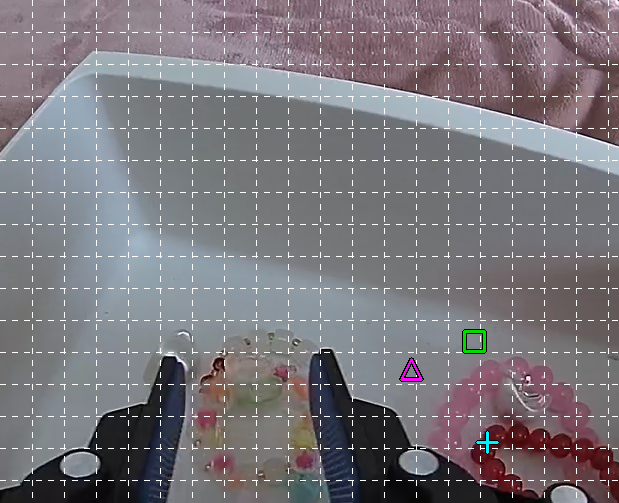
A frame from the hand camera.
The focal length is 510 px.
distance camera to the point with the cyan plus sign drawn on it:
18.1 cm
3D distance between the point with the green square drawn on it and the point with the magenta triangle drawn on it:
3.1 cm
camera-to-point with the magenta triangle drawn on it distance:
20.7 cm
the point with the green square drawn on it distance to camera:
21.2 cm
